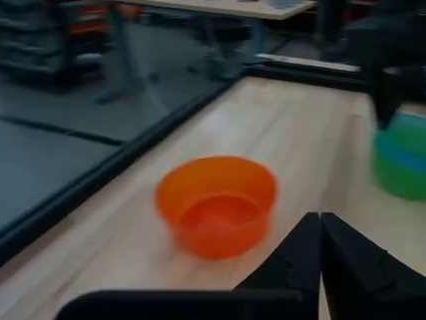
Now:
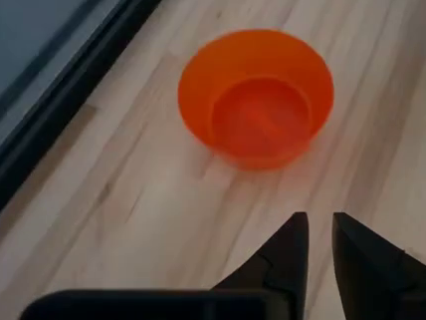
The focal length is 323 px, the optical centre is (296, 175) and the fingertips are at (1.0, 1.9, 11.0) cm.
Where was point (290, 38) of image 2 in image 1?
[248, 162]
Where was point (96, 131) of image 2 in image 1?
[69, 238]
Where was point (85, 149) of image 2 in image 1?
[57, 249]
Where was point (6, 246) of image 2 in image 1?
out of view
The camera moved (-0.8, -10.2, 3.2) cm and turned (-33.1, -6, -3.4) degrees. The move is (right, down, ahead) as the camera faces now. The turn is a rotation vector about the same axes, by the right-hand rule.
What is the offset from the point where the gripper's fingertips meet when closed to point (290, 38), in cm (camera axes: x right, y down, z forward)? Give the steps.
In image 1: (248, 162)
Lens distortion: small
With the camera's turn undone = (248, 162) rotated by (33.1, 6, 3.4) degrees = (284, -56)
Disparity in y = -56 - 38 = -94 px
Pixels from centre = -56 - 175 = -231 px
Depth = (focal length · move down - pixels from centre · move ahead) / disparity = (323 · (-10.2) - (-231) · 3.2) / (-94) = (-3294.6 - (-739.2)) / (-94) = -2555.4 / (-94) = 27.2 cm
Right of the camera = (x - centre x) · depth / focal length = (290 - 296) · 27.2 / 323 = -0.5 cm
Down from the camera = (y - centre y) · depth / focal length = (38 - 175) · 27.2 / 323 = -11.5 cm
Offset = (right, down, depth) - fingertips = (-0.5, -11.5, 27.2) - (1.0, 1.9, 11.0) = (-1.5, -13.4, 16.2) cm
Between the fingers? no
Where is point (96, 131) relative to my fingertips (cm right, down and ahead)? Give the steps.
In image 1: (69, 238)
Lens distortion: small
With the camera's turn undone = (69, 238) rotated by (33.1, 6, 3.4) degrees = (106, 33)
Disparity in y = 33 - 131 = -98 px
Pixels from centre = 33 - 175 = -142 px
Depth = (focal length · move down - pixels from centre · move ahead) / disparity = (323 · (-10.2) - (-142) · 3.2) / (-98) = (-3294.6 - (-454.4)) / (-98) = -2840.2 / (-98) = 29.0 cm
Right of the camera ≈ -18.1 cm
Down from the camera ≈ -4.0 cm
Offset = (right, down, depth) - fingertips = (-18.1, -4.0, 29.0) - (1.0, 1.9, 11.0) = (-19.1, -5.9, 18.0) cm
Between the fingers? no
